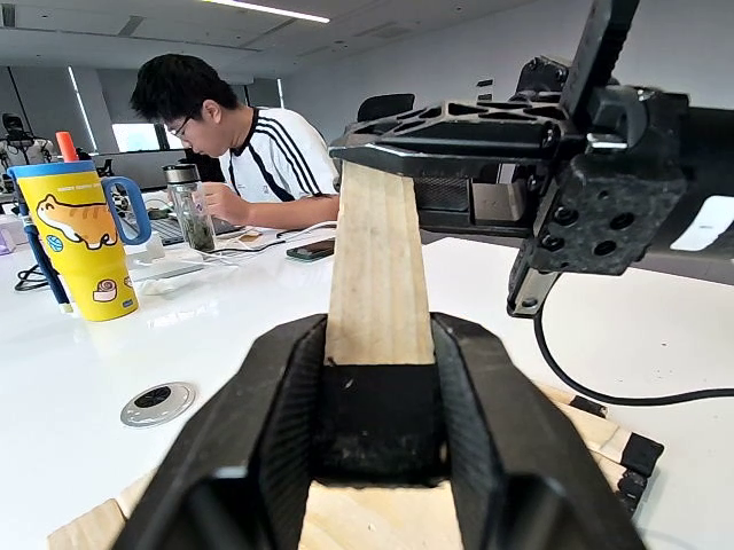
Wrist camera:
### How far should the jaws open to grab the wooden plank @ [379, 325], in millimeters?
~26 millimeters

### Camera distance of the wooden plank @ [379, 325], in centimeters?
~9.0 centimeters

